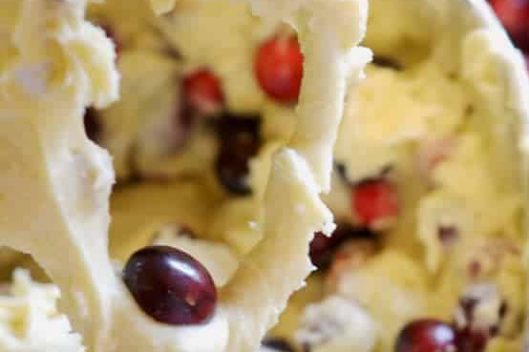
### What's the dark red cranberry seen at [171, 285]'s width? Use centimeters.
Looks like 1.4 cm.

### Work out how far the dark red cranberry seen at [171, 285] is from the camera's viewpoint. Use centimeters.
It's 37.9 cm away.

